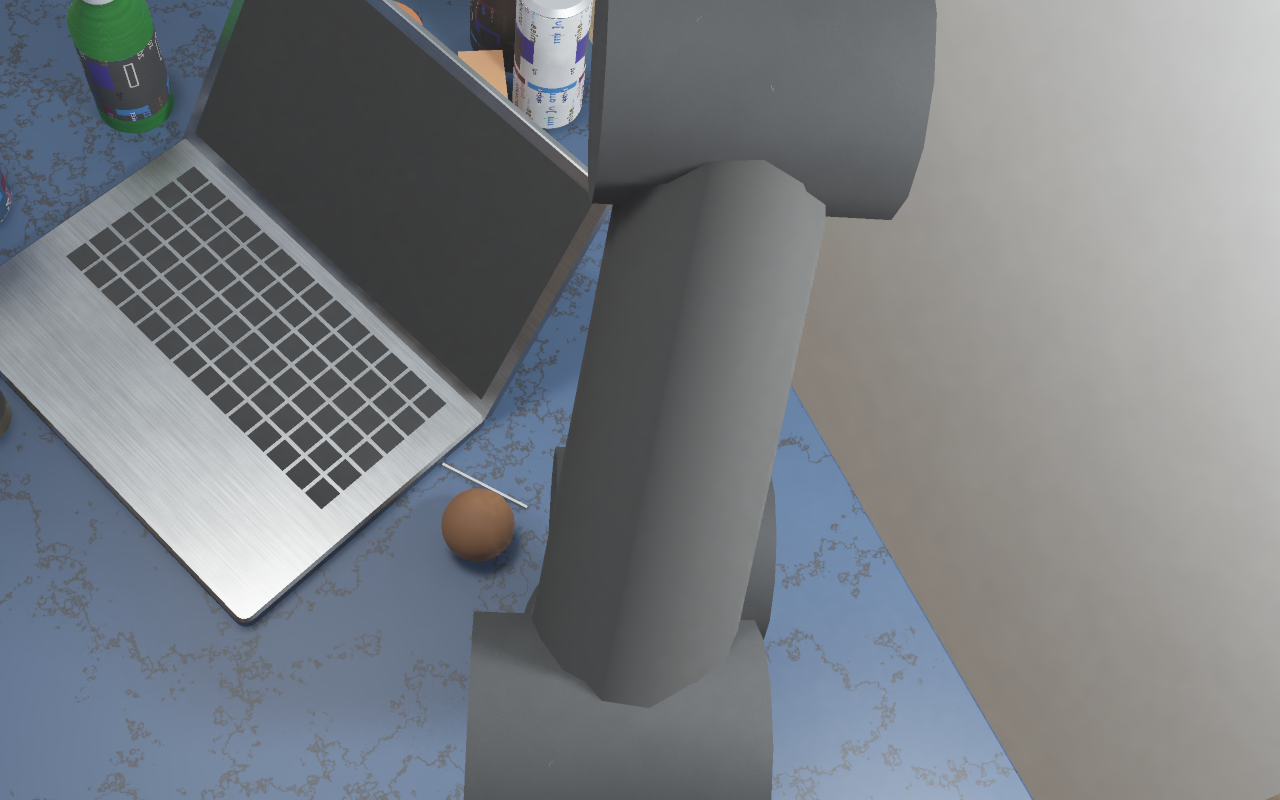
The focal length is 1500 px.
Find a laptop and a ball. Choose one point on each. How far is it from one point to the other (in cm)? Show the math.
Laptop: pixel (298, 292), depth ~ 104.8 cm
Ball: pixel (478, 524), depth ~ 95.1 cm
Offset across the image ~ 20.5 cm
Depth offset = 104.8 - 95.1 = 9.7 cm
Total distance = sqrt(offset across the image**2 + depth offset**2) = sqrt(20.5**2 + 9.7**2) = 22.7 cm
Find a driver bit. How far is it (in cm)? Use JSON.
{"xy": [484, 485], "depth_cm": 100.9}
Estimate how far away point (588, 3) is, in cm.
103.7
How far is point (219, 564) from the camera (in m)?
0.957
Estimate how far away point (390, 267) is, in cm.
102.7
